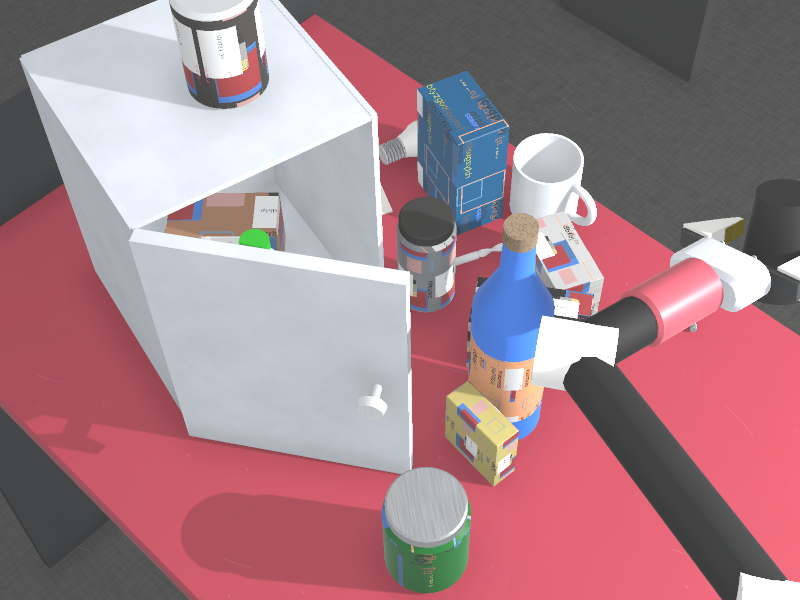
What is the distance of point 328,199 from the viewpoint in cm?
130.8

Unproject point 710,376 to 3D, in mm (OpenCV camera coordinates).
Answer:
(329, 81, 1299)

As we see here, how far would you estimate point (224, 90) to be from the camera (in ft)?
3.504

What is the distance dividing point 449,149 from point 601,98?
1.328 metres

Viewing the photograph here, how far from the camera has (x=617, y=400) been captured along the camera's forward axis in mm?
886

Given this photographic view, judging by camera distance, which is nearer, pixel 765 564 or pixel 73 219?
pixel 765 564

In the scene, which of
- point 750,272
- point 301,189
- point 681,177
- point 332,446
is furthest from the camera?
point 681,177

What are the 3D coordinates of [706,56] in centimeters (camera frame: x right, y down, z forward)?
(66.0, -52.5, 264.1)

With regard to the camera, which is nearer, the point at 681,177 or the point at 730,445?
the point at 730,445

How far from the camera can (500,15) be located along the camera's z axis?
2.730 meters

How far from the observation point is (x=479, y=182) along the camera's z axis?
1.361 metres

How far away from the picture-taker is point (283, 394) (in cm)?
115.5

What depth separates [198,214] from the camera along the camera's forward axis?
52.50 inches

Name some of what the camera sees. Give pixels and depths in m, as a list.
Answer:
- bottle [510, 327]: 1.100 m
- mug [549, 167]: 1.443 m

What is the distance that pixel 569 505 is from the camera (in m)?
1.213

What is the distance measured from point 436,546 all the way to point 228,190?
53.9 centimetres

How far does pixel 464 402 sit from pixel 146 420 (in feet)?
1.115

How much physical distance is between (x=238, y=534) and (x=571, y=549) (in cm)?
32.5
